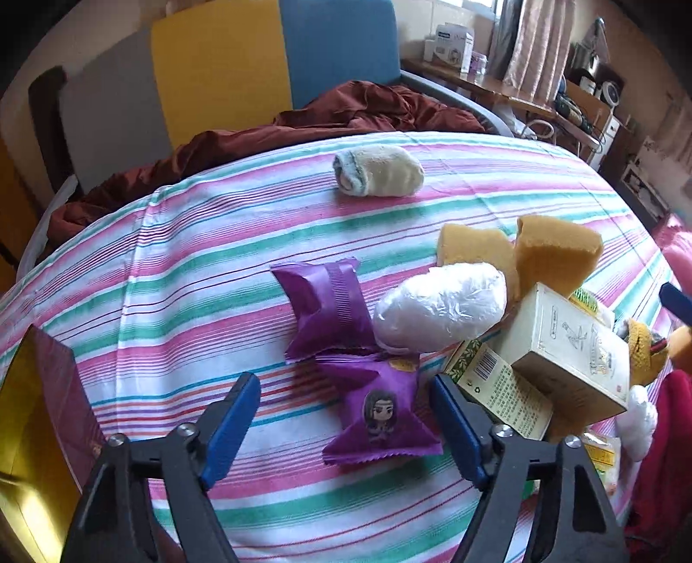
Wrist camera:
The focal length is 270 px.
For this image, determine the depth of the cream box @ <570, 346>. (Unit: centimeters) ~10.5 cm.
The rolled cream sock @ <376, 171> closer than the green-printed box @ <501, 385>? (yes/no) No.
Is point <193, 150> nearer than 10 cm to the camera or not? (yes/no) No.
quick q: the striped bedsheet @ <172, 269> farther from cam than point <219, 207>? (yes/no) No.
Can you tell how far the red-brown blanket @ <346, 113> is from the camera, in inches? ~14.7 in.
